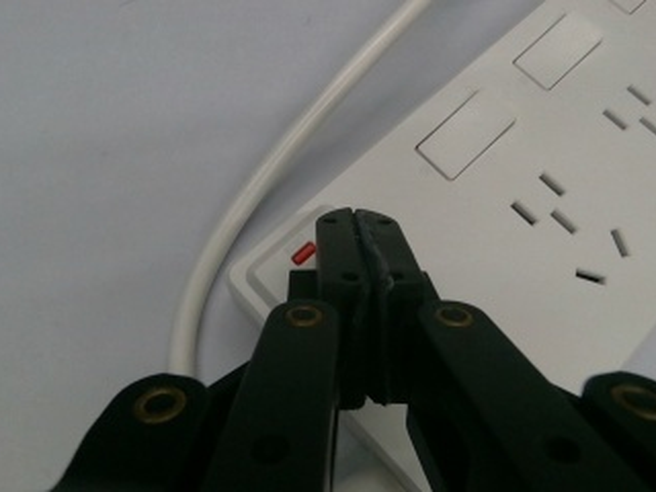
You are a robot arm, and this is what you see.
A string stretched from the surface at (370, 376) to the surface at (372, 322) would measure 1.1 cm.
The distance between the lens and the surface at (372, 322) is 8.1 cm.
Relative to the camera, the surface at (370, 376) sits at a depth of 8.3 cm.
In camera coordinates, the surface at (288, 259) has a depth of 10.8 cm.
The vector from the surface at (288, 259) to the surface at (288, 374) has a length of 5.0 cm.
